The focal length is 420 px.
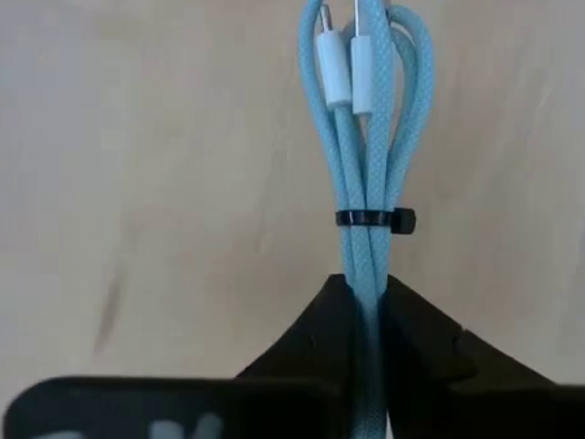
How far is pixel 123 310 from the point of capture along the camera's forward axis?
0.427ft

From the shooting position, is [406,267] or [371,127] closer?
[371,127]

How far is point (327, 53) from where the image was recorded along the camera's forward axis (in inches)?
3.80

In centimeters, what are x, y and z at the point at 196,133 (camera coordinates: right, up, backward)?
(-2.8, 2.6, -12.6)

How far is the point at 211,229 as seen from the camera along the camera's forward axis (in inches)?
4.98

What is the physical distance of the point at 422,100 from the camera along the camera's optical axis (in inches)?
3.68

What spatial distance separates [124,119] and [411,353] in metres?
0.11

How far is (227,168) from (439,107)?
0.211 feet

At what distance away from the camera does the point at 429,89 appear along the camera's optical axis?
9.4 cm

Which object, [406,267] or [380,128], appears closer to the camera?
[380,128]

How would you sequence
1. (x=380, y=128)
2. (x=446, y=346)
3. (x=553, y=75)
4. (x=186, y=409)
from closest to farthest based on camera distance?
(x=186, y=409)
(x=446, y=346)
(x=380, y=128)
(x=553, y=75)

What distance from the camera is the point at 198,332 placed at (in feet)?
0.42

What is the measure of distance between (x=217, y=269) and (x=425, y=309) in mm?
67

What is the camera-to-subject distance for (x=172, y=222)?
0.419 feet

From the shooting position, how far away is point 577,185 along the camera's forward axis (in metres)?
0.12

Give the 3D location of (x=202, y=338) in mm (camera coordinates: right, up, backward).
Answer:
(-27, -36, -128)

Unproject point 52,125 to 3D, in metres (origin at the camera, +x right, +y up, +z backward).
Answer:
(-0.073, 0.029, -0.131)

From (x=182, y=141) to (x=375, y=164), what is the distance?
62 millimetres

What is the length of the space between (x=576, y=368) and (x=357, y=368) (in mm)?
77

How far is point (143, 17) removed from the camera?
0.13 m

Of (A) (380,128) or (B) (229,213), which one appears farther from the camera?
(B) (229,213)

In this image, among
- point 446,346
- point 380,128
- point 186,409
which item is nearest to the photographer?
point 186,409

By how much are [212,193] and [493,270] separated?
0.09 metres
